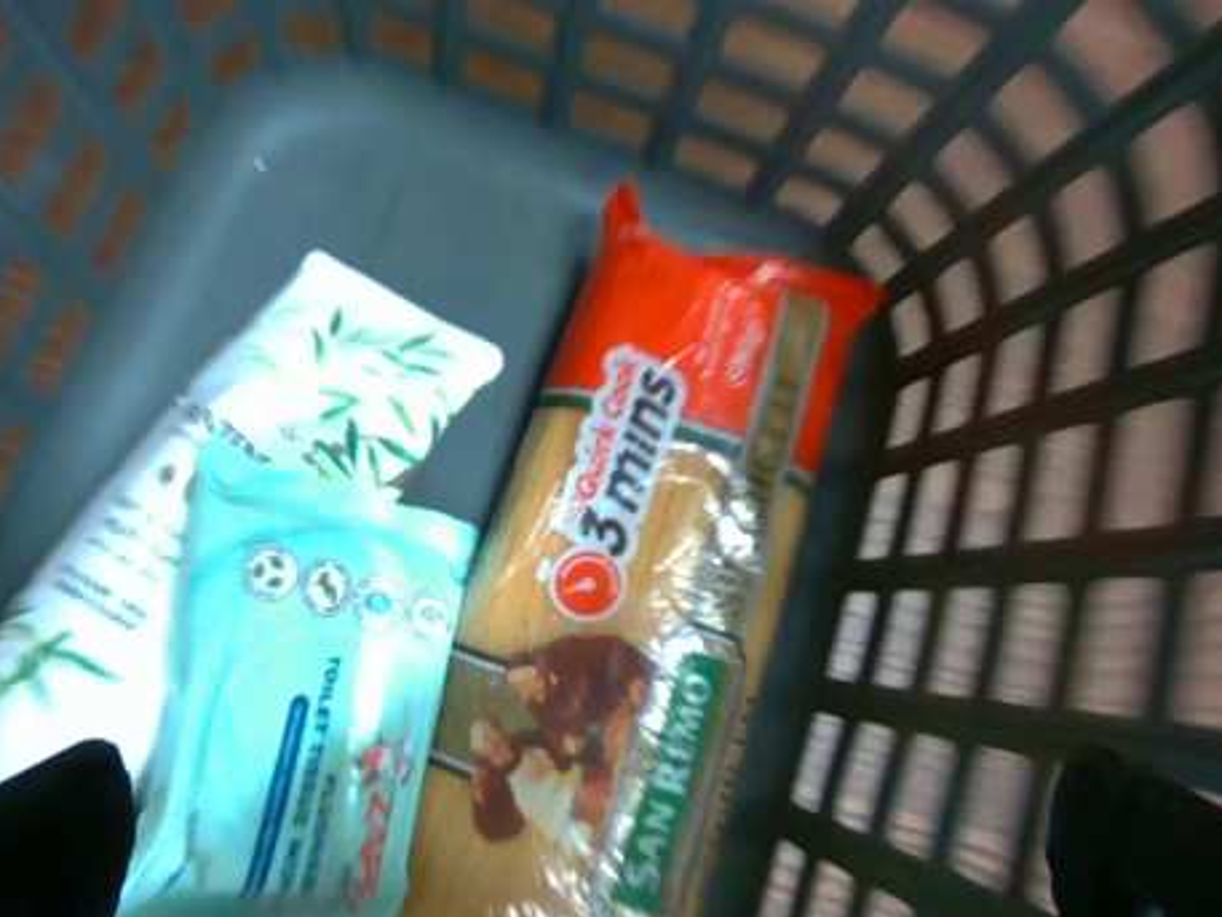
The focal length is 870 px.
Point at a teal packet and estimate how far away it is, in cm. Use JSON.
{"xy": [322, 578], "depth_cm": 22.6}
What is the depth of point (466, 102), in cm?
27.1
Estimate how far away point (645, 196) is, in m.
0.28
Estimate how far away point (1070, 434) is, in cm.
19.3
